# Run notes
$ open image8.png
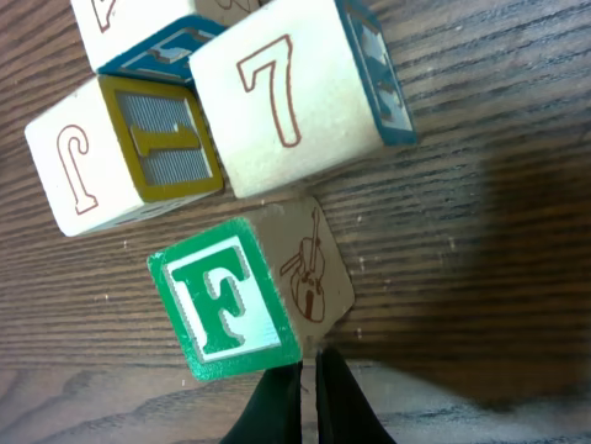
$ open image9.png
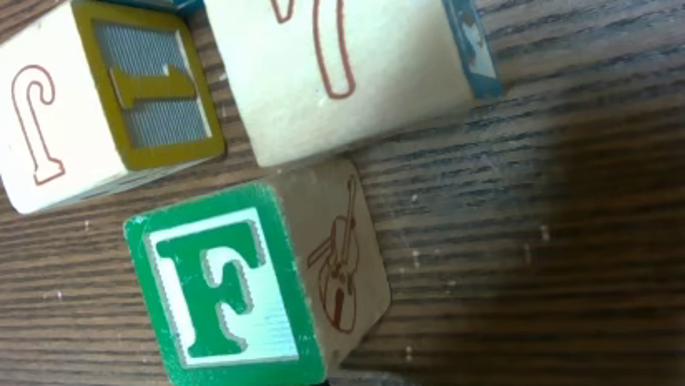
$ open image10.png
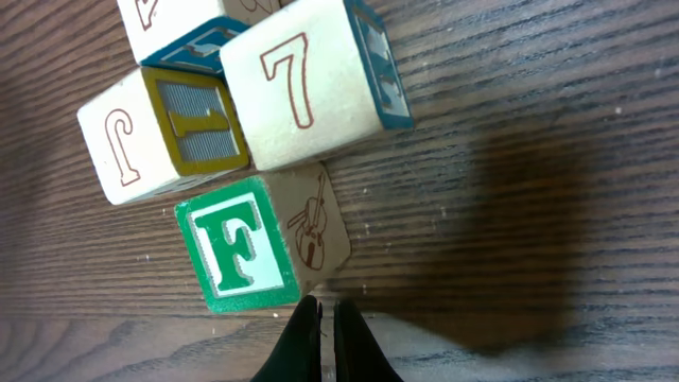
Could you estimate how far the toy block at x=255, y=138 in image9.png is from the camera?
7.4 cm.
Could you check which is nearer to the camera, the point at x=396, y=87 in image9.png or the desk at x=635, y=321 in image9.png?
The point at x=396, y=87 in image9.png.
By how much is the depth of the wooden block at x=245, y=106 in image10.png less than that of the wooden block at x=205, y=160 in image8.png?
3.7 cm.
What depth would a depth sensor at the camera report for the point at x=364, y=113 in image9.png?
6.7 cm.
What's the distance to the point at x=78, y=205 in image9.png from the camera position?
13.1 cm.
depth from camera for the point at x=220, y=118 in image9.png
11.1 cm.
